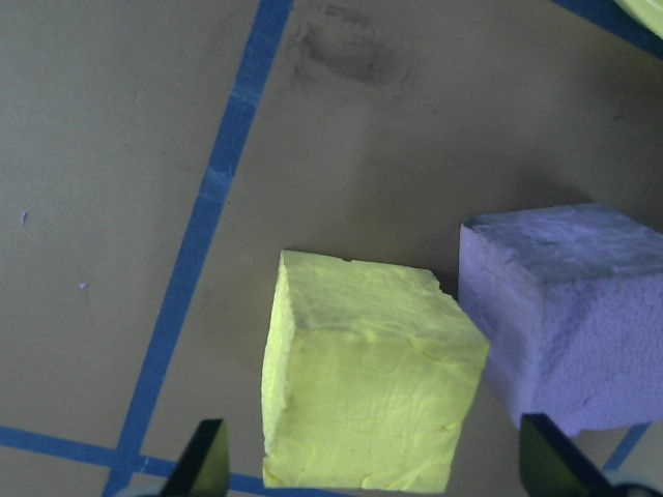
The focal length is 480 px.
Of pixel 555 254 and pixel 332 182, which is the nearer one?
pixel 555 254

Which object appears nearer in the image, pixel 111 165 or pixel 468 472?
pixel 111 165

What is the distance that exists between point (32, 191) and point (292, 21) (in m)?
0.108

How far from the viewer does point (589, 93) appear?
0.181 m

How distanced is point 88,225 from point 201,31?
0.080m

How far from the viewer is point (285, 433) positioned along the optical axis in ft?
0.469

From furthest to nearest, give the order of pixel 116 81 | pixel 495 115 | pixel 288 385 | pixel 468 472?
pixel 468 472 > pixel 495 115 > pixel 116 81 > pixel 288 385

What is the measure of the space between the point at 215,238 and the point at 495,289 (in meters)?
0.104

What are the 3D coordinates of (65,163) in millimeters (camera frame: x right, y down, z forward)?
(-94, -29, 166)

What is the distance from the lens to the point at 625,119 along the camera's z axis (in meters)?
0.187

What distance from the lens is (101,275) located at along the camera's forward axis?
0.597 ft

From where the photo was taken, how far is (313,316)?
0.461 ft

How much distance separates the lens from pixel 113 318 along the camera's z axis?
18.9 cm

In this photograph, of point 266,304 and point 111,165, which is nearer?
point 111,165

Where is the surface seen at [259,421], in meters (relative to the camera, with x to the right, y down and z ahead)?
(-0.034, 0.078, 0.215)

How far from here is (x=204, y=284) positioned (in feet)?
0.618

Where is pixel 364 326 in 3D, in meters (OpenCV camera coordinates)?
(0.008, 0.023, 0.140)

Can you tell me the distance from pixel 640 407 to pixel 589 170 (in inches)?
3.59

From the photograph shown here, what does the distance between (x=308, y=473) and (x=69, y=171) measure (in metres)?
0.130

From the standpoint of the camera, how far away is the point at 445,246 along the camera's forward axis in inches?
7.72

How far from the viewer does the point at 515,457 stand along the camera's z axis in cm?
24.4

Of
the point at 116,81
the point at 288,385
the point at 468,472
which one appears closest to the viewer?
the point at 288,385

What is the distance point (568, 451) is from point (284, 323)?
0.087 m
